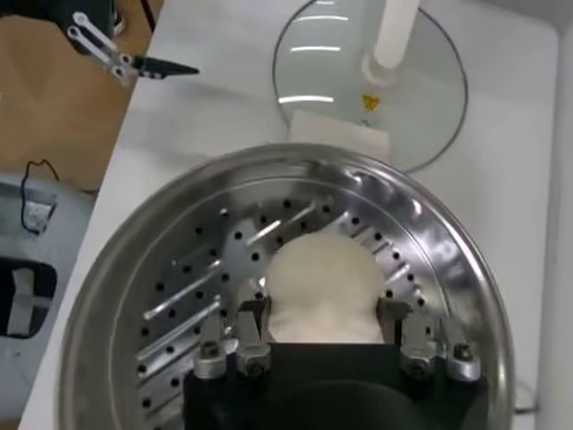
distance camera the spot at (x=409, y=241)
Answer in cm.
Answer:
31.8 cm
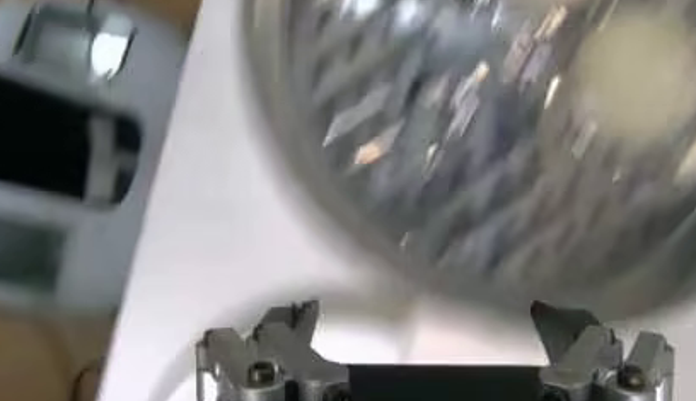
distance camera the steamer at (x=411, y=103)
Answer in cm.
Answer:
32.7 cm
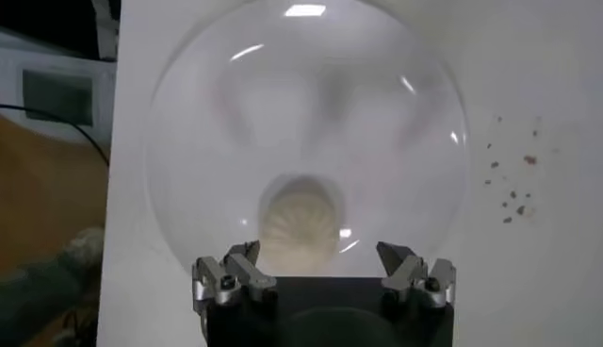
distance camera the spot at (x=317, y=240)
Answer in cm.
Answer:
29.6 cm
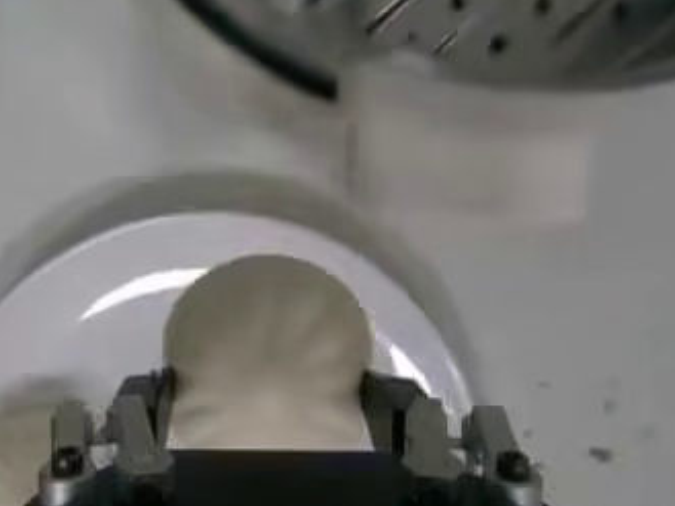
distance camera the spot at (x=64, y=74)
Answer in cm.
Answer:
36.6 cm
